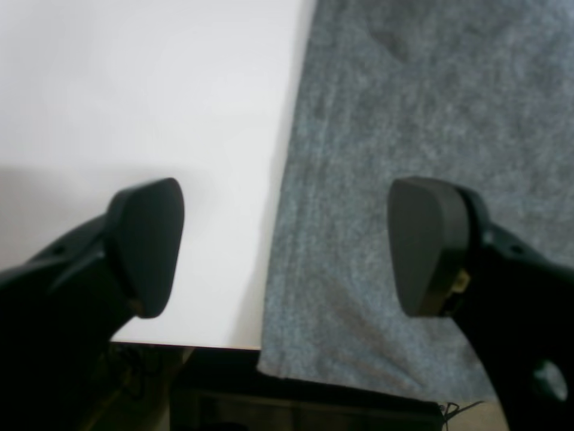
Based on this photo, what's the distance between the point at <275, 178> and the point at <391, 347>?
(A) 13 cm (B) 7 cm
(A) 13 cm
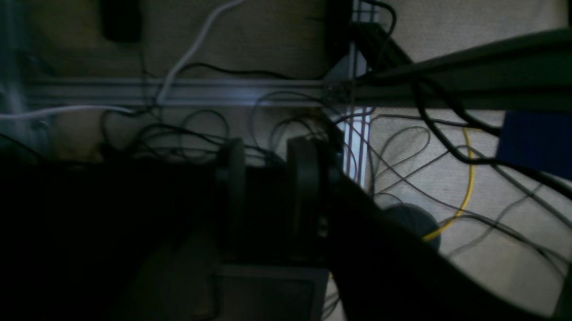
Based on this photo, what's the distance between the point at <385, 183> and the point at <44, 94>?
(A) 85 cm (B) 40 cm
(A) 85 cm
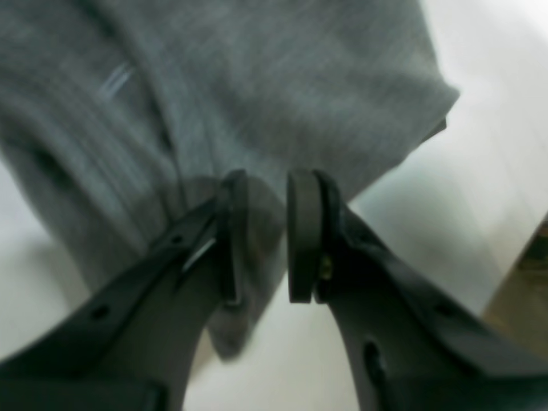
Based on this photo, what's the distance between the point at <55, 362> and the point at <515, 73>?
(A) 99 cm (B) 31 cm (C) 55 cm (D) 17 cm
(B) 31 cm
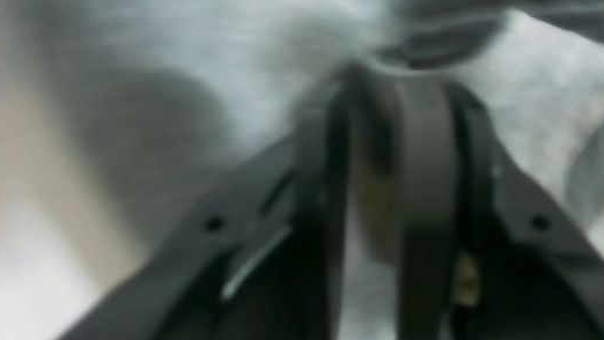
Based on this photo, what's the distance between the point at <575, 300> and the point at <4, 41>?
(A) 27 cm (B) 19 cm (C) 13 cm (D) 40 cm
(C) 13 cm
